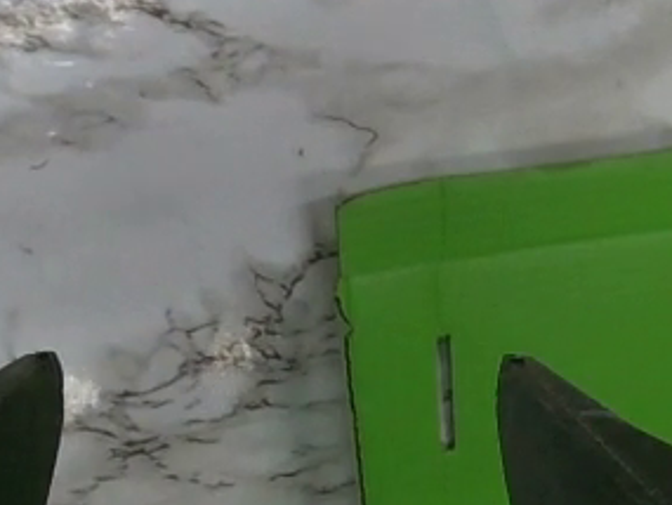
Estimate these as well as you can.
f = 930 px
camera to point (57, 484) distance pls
0.243 m

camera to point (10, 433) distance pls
0.123 m

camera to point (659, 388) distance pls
0.267 m

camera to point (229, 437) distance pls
0.249 m

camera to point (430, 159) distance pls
0.243 m

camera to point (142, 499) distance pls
0.249 m

